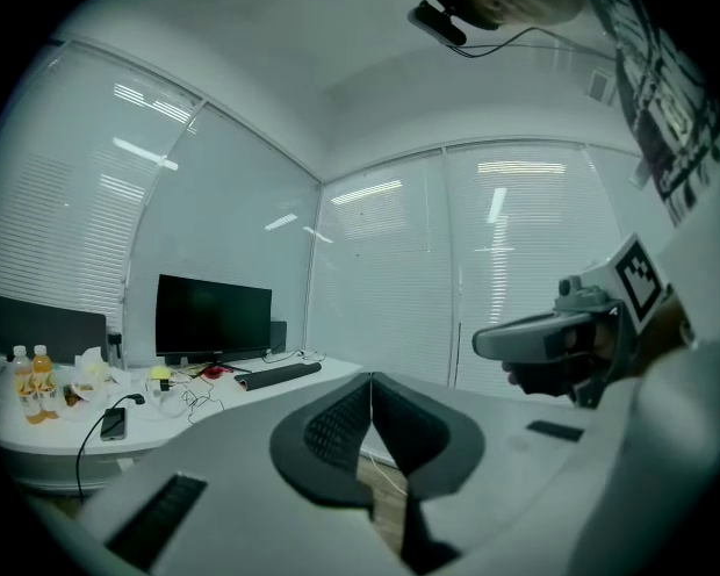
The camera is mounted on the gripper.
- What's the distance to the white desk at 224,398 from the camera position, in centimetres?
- 54.7 cm
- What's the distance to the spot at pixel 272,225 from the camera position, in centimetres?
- 119.5 cm
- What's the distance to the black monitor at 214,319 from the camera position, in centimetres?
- 74.9 cm
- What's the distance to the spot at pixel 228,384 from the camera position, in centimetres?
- 65.6 cm
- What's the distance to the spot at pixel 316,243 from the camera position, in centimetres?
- 158.2 cm
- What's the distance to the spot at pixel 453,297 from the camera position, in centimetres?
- 95.5 cm
